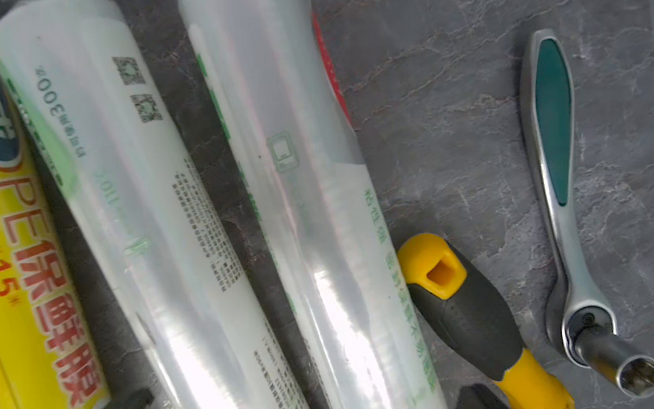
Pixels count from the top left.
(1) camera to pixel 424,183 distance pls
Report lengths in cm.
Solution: approximately 18.4 cm
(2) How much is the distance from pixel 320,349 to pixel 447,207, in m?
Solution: approximately 0.091 m
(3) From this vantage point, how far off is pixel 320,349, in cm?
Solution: approximately 14.5 cm
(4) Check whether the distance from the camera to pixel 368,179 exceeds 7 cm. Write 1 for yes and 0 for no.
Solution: 1
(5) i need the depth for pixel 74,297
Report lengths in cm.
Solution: approximately 15.1 cm
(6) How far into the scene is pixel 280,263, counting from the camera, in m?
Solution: approximately 0.145 m
